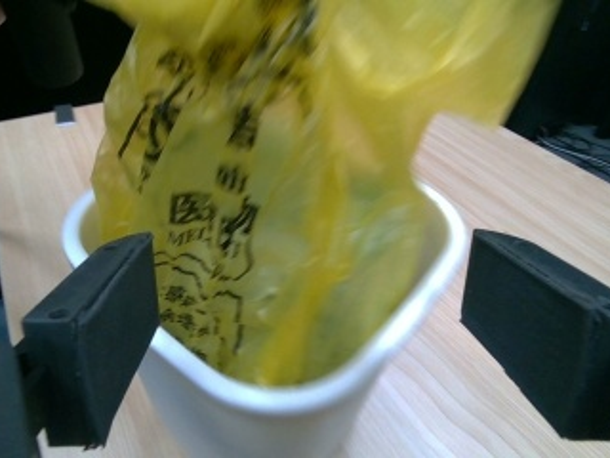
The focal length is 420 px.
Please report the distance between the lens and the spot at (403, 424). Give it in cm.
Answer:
About 26.4 cm.
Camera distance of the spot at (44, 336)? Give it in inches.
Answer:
The depth is 2.3 in.
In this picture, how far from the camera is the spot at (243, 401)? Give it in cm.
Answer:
13.6 cm or so.
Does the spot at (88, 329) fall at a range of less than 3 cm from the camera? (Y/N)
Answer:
N
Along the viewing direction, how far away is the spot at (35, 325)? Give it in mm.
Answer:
About 58 mm from the camera.
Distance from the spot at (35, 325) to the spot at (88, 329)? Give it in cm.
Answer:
It comes to 0.7 cm.
